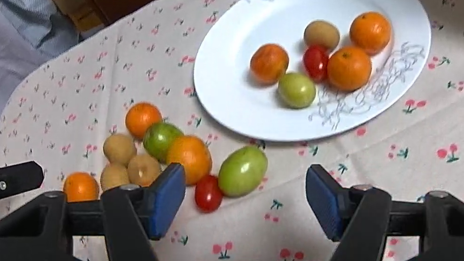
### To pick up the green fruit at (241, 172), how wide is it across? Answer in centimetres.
3.6

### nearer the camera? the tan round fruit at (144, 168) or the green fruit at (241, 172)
green fruit

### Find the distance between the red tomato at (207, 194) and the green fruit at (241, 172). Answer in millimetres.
28

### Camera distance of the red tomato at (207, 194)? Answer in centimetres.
22.0

